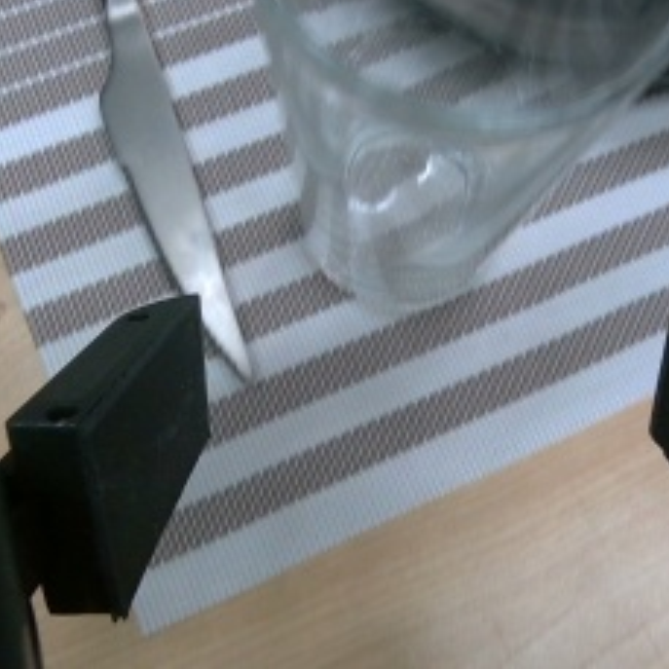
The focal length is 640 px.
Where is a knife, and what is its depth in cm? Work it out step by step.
Position in the image: (165, 173)
Opposite edges: (131, 189), (192, 169)
Size in pixels = √((192 - 131)² + (189 - 169)²) = 64 px
Real size ≈ 1.9 cm
Depth = focal length · real size / size in pixels = 640 · 1.9 / 64 = 19.0 cm
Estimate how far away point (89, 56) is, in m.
0.20
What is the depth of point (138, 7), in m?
0.20
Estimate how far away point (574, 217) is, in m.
0.19
